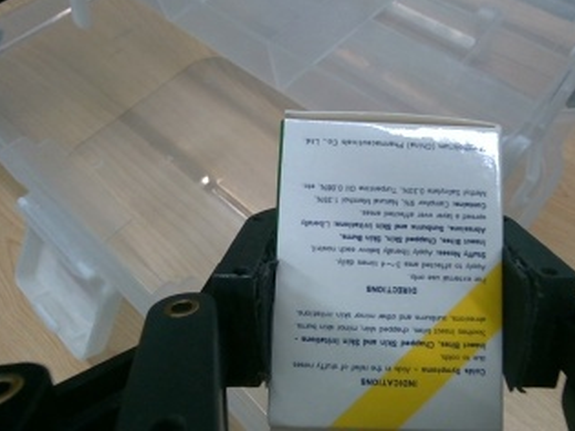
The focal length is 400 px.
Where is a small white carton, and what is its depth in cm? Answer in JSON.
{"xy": [387, 342], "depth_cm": 8.0}
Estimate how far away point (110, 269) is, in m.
0.171
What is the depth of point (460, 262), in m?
0.083
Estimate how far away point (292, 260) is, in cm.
8.4
